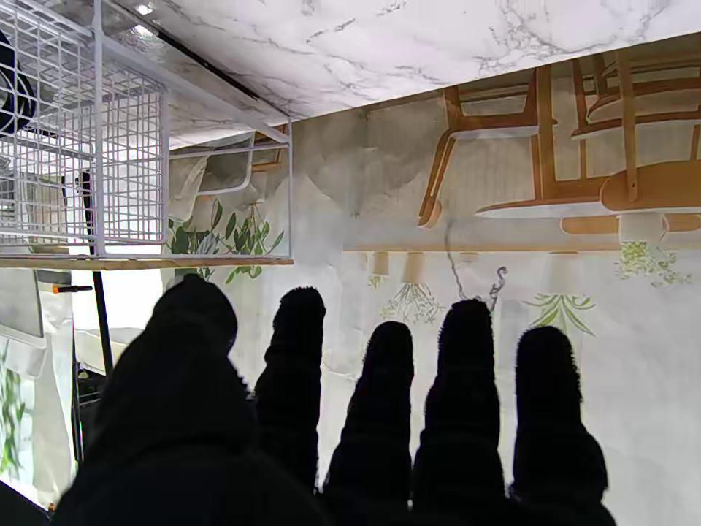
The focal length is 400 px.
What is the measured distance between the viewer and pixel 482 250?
57.2 cm

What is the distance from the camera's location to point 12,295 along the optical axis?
5.341 ft

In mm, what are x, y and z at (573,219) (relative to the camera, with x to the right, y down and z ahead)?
(290, -56, 514)

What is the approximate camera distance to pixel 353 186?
70.7cm

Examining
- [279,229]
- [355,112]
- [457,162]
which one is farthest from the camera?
[279,229]

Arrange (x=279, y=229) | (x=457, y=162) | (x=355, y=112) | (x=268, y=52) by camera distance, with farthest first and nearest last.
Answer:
(x=279, y=229) > (x=355, y=112) > (x=457, y=162) > (x=268, y=52)

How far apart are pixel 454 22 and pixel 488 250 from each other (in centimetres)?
33.6

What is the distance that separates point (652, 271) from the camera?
45.7 centimetres

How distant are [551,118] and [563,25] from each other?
28.2cm

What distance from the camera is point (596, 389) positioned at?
46.5cm

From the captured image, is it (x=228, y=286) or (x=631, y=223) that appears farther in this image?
(x=228, y=286)

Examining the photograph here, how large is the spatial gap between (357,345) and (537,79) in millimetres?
480

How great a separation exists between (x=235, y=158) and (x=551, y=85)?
0.639m

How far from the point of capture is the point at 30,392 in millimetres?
1562

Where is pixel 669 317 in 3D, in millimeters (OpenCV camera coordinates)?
(362, 62, 440)

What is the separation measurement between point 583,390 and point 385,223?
0.366m

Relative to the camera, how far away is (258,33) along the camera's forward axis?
31.9 centimetres

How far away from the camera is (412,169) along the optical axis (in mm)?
649

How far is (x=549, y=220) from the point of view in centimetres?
53.1

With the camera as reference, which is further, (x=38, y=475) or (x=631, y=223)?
(x=38, y=475)

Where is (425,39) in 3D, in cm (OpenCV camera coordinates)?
(6.0, -17.6, 32.2)

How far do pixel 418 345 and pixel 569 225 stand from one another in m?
0.265

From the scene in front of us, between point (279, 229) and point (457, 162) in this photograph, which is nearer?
point (457, 162)
